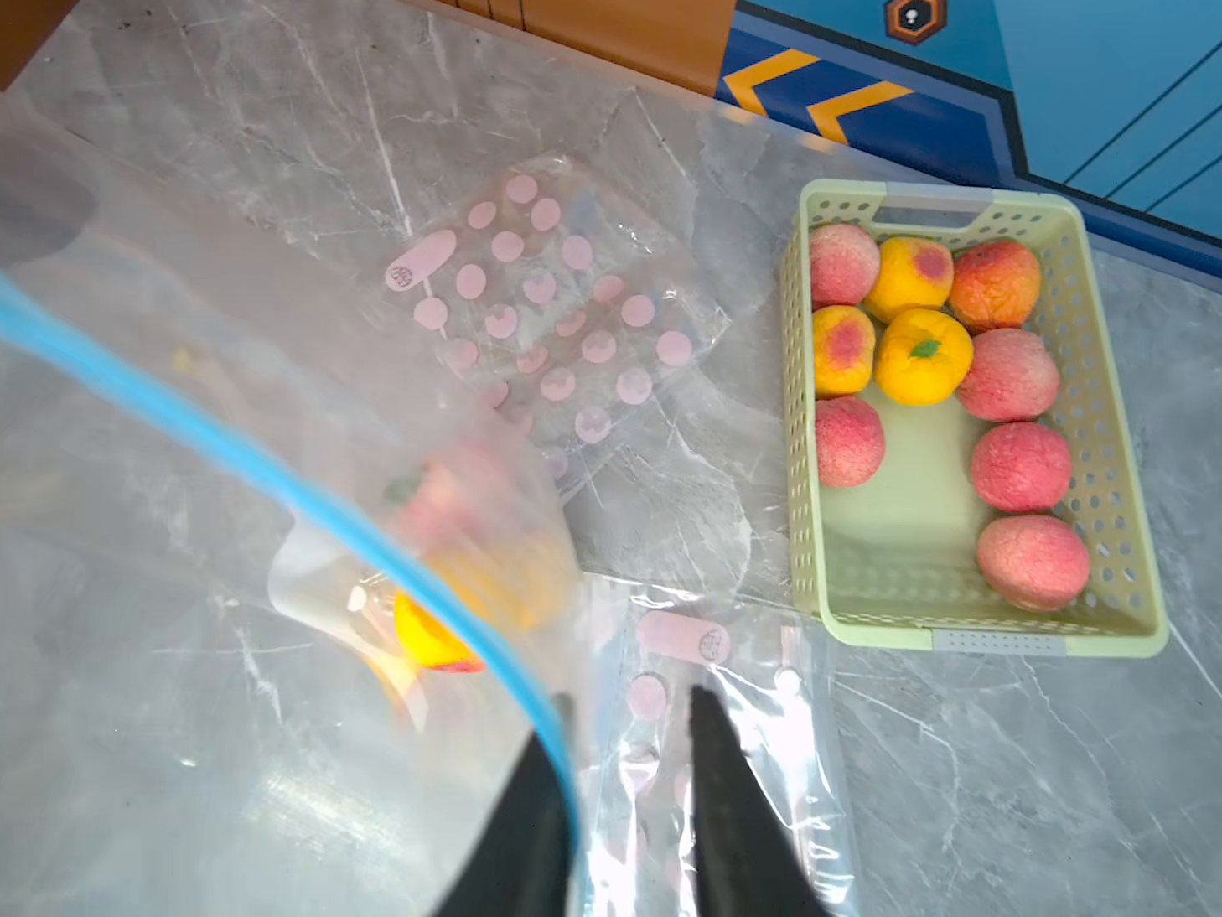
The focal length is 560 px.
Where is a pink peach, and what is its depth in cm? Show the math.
Pixel: (842, 248)
Edge pixels: (842, 224), (847, 304)
Apparent size = √((847 − 842)² + (304 − 224)²) = 80 px
Real size ≈ 5.6 cm
Depth = focal length × real size ÷ apparent size = 560 × 5.6 ÷ 80 = 39.2 cm
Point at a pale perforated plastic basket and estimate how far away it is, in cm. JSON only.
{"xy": [887, 576], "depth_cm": 41.4}
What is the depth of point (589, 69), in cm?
53.3
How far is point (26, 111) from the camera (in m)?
0.493
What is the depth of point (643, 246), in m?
0.473
